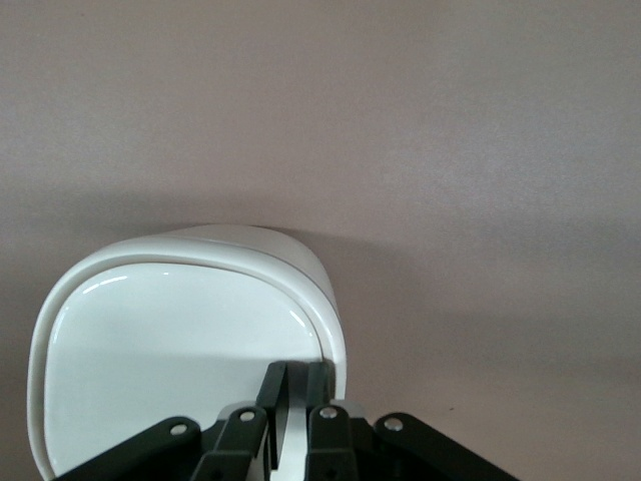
Prompt: From the camera, how far is pixel (x=217, y=395)?
A) 7.0 cm B) 23.8 cm C) 10.5 cm D) 15.8 cm
Response: D

Prompt: How far off is pixel (x=40, y=122) from whoever took this picture?
A) 27.5 cm B) 9.9 cm C) 16.5 cm
Response: A

Prompt: What is the distance between the camera and pixel (x=439, y=329)?
A) 29.3 cm B) 53.6 cm C) 16.0 cm D) 8.7 cm
Response: A

Prompt: depth of pixel (x=326, y=227)
A) 119.9 cm B) 58.3 cm C) 246.4 cm D) 28.4 cm
Response: D

Prompt: need distance pixel (x=155, y=446) to pixel (x=439, y=329)
A) 23.7 cm B) 12.4 cm C) 45.5 cm D) 87.3 cm
Response: A

Prompt: Estimate the distance from the camera to pixel (x=555, y=332).
A) 29.2 cm B) 18.0 cm
Response: A

Prompt: dist pixel (x=555, y=332) to pixel (x=40, y=122)?
A) 179.3 cm B) 41.1 cm C) 19.7 cm D) 85.9 cm
Response: B

